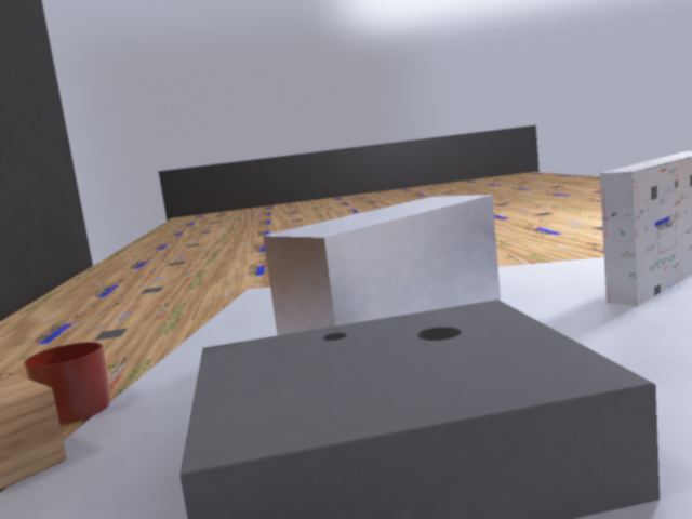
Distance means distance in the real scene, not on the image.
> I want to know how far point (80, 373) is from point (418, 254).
about 7.4 inches
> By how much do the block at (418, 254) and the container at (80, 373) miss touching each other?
about 3.6 inches
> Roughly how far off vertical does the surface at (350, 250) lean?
about 0°
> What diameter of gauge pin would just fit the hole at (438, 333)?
about 0.7 inches
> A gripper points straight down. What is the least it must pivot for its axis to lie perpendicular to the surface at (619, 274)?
about 90°
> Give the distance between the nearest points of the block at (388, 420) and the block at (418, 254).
about 0.7 inches
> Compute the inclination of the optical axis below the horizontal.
about 10°
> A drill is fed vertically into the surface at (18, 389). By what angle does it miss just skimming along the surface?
about 89°
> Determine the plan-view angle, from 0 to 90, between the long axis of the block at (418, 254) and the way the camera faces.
about 46°
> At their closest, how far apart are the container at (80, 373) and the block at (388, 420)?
about 2.9 inches
